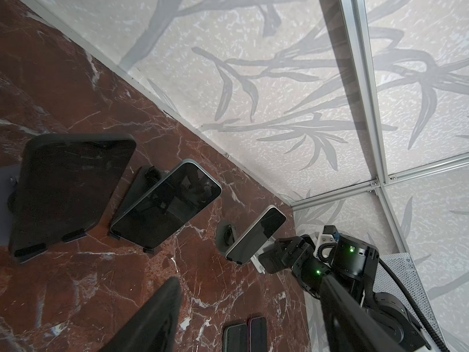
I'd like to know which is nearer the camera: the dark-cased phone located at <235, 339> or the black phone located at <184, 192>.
The black phone.

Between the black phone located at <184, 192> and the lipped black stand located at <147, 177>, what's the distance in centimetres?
12.5 cm.

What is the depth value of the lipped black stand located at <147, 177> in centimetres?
34.4 cm.

